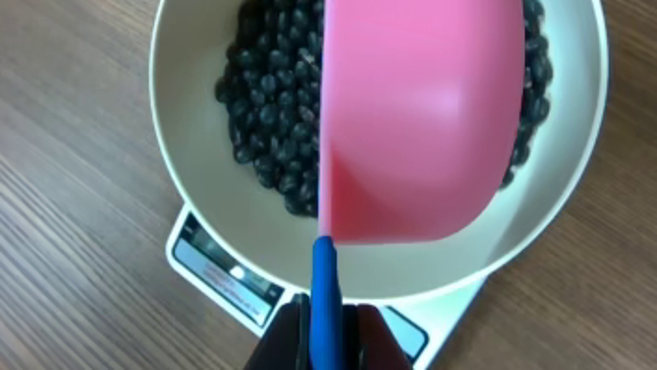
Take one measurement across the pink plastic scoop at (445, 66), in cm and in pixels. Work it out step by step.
Real size ≈ 3.8 cm
Opposite edges: (322, 61), (523, 70)
Apparent size = √((523 - 322)² + (70 - 61)²) = 201 px
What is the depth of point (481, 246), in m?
0.218
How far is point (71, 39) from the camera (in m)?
0.385
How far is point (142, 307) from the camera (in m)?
0.366
